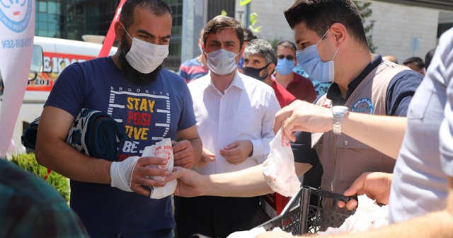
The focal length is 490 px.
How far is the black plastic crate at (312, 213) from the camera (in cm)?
193.7
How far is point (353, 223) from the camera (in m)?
1.691
